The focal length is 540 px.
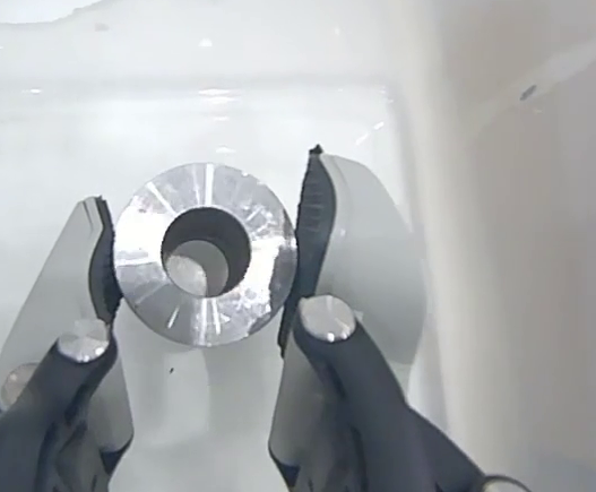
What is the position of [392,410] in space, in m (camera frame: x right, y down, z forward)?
(0.013, 0.023, 0.081)

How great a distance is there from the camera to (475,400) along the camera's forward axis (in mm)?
164

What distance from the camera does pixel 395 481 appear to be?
0.233ft

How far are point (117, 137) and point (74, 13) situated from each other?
0.043 m

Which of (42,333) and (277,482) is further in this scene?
(277,482)

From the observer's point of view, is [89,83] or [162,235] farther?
[89,83]

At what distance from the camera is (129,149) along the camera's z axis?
0.524ft

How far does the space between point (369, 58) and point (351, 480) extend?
0.132 m

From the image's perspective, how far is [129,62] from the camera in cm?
15.5

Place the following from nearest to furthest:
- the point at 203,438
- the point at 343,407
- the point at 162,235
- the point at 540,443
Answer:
the point at 343,407, the point at 162,235, the point at 540,443, the point at 203,438

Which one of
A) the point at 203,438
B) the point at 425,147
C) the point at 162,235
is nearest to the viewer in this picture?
the point at 162,235

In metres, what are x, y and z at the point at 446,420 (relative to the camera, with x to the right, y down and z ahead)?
(0.042, 0.050, 0.169)

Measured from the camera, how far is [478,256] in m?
0.157

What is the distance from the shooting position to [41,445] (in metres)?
0.071

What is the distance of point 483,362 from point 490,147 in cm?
6.0

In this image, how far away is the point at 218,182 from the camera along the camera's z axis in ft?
0.365

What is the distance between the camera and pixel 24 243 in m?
0.150

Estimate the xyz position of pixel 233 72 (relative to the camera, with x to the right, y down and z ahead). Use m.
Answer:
(-0.021, -0.055, 0.166)

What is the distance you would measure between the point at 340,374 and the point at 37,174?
0.378 ft

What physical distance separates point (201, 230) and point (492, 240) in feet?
0.256

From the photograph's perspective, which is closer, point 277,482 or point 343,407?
point 343,407

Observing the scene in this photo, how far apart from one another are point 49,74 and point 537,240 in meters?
0.141

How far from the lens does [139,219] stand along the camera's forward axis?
107 mm
